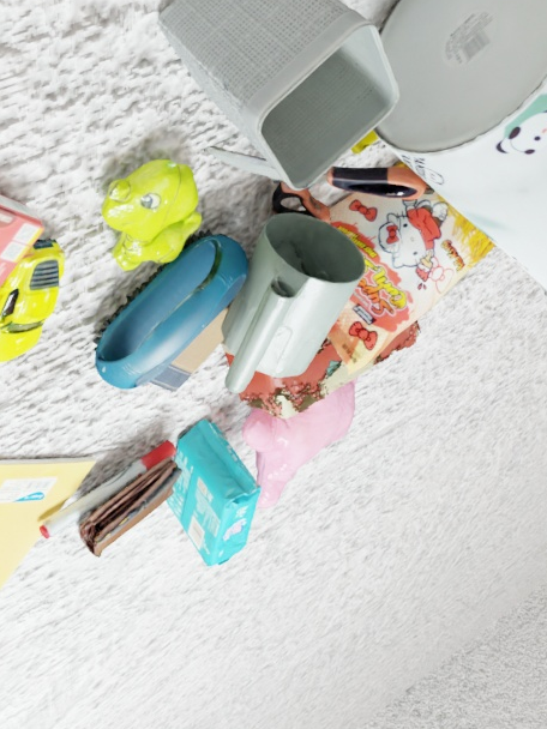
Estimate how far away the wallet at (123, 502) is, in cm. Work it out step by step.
Opposite edges: (84, 543), (177, 466)
Physical span ≈ 11.2 cm
Span in pixels = √((177 − 84)² + (543 − 466)²) = 121 px
Focal length ≈ 1100 px
Distance from the camera = focal length × physical span / span in pixels = 1100 × 11.2 / 121 = 101.8 cm
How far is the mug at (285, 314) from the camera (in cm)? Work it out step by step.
Opposite edges: (321, 219), (234, 393)
Physical span ≈ 14.8 cm
Span in pixels = √((321 − 234)² + (393 − 219)²) = 195 px
Distance from the camera = focal length × physical span / span in pixels = 1100 × 14.8 / 195 = 83.5 cm
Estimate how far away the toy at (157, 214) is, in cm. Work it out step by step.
Opposite edges: (156, 159), (156, 264)
Physical span ≈ 7.3 cm
Span in pixels = 264 − 159 = 105 px
Distance from the camera = focal length × physical span / span in pixels = 1100 × 7.3 / 105 = 76.5 cm
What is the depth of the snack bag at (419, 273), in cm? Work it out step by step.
Opposite edges: (350, 192), (349, 380)
Physical span ≈ 16.1 cm
Span in pixels = √((350 − 349)² + (380 − 192)²) = 188 px
Distance from the camera = focal length × physical span / span in pixels = 1100 × 16.1 / 188 = 94.2 cm
